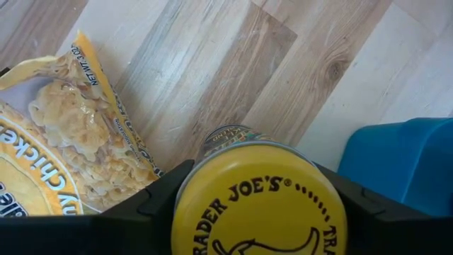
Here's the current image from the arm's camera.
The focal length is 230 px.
Query: How far to the left or right of where the gripper is pointing is the ramen packet? [centimetres] Just the number. Use signs: + is right.
Result: -8.9
Query: Along the direction of approach, how far does the ramen packet lie ahead of the tips? [centimetres] Just the number.
Result: 1.0
Query: Is the yellow lid @ x=260, y=207 within a radius of 9.2 centimeters around the gripper fingertips?
Result: yes
